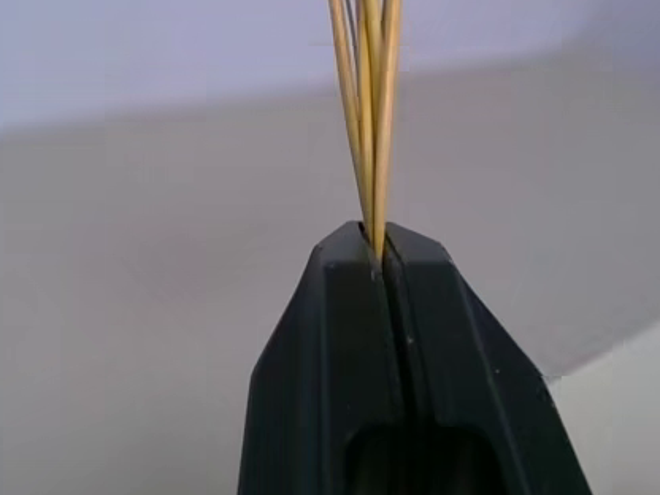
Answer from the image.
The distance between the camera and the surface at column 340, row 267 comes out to 7.8 centimetres.
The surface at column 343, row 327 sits 7.0 centimetres from the camera.
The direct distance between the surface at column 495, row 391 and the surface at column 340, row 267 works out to 2.3 centimetres.
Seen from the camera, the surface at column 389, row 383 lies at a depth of 6.5 centimetres.
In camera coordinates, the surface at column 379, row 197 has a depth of 8.7 centimetres.
